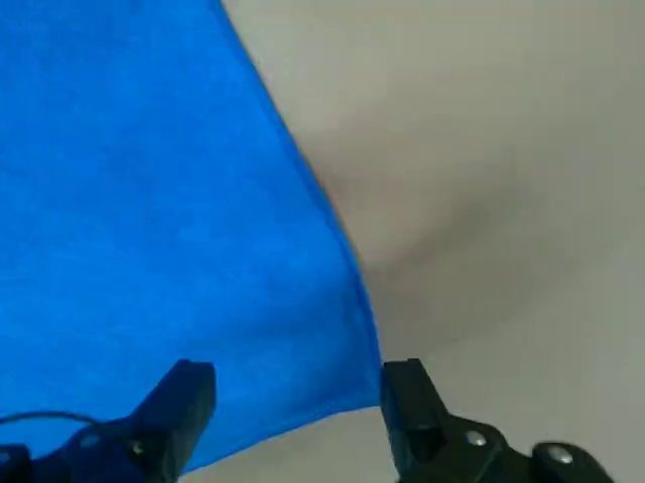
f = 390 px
What distance separates the spot at pixel 487,348 from the camera in cm?
Roughly 21.6 centimeters from the viewpoint.
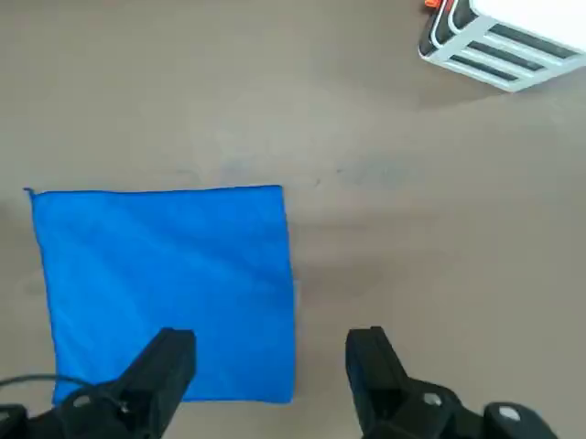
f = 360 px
What distance separates the spot at pixel 434,309 from the camera in cm?
Roughly 56.6 centimeters from the viewpoint.
